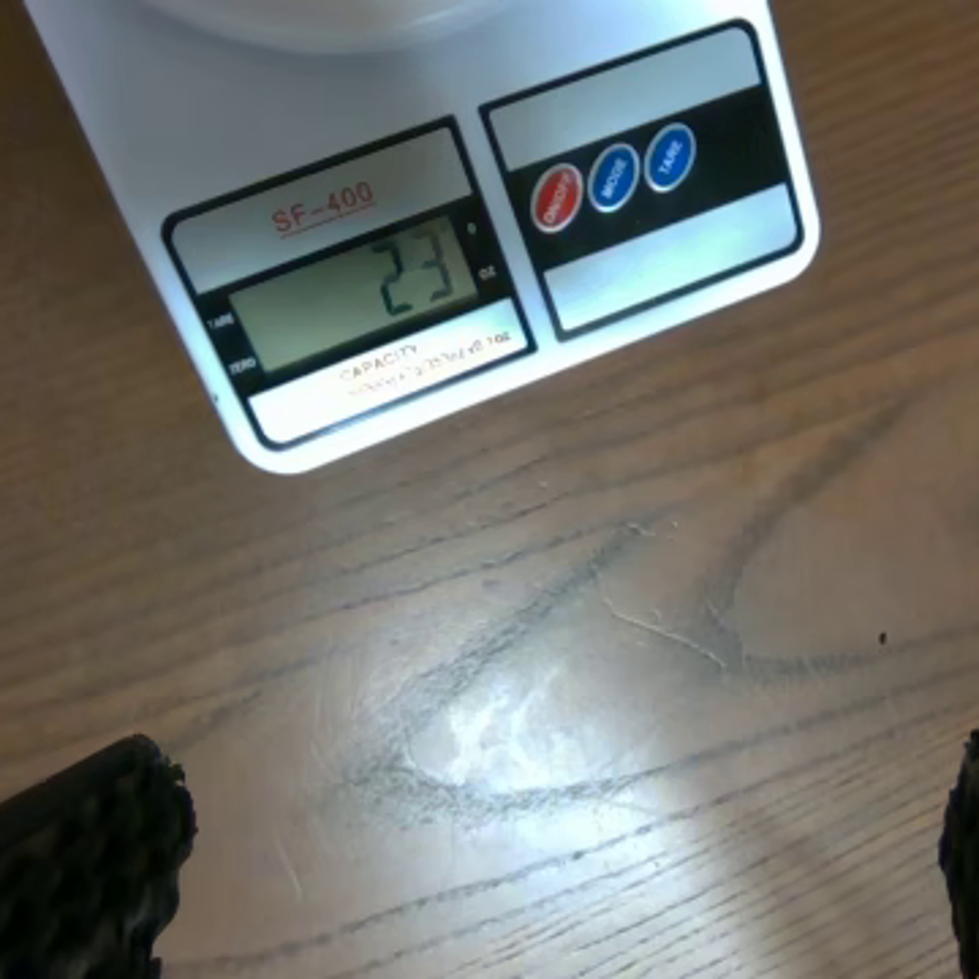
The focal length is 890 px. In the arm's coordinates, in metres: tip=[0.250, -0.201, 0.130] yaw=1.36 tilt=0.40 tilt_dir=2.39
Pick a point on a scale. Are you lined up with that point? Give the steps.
Scale: pixel (439, 213)
Going straight down, the gripper lands at: (458, 560)
Error right in the picture ~ -0.007 m
Error up in the picture ~ 0.083 m
Picture right, in the arm's axes = (cos(yaw), sin(yaw)) = (cos(1.36), sin(1.36)) = (0.209, 0.978)
Picture up, in the arm's axes = (-sin(yaw), cos(yaw)) = (-0.978, 0.209)
Move = error right * picture right + error up * picture up = -0.007 * (0.209, 0.978) + 0.083 * (-0.978, 0.209) = (-0.083, 0.011) m
Goal = tip + move = (0.250, -0.201) + (-0.083, 0.011) = (0.167, -0.190) m
Length of the move = sqrt((-0.083)**2 + 0.011**2) = 0.084 m
Lined up (within 0.02 m)? 0.084 >= 0.02, so no
